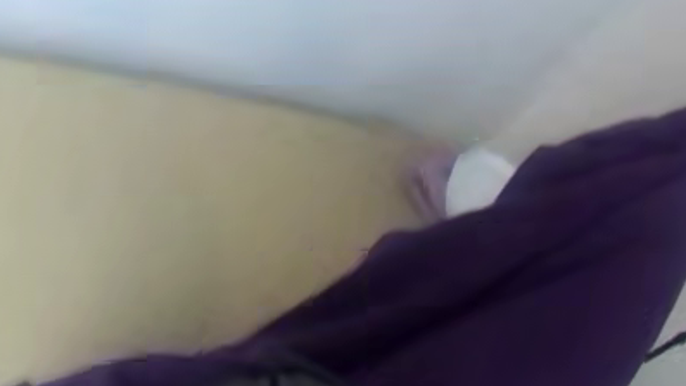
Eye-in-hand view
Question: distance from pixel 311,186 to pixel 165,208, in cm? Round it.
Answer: 19

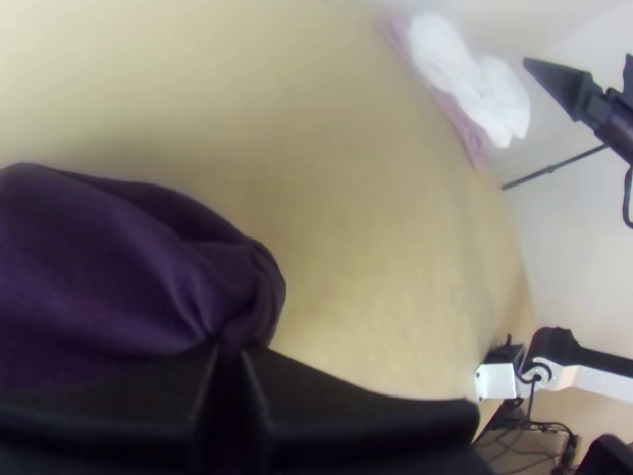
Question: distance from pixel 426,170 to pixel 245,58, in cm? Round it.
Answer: 29

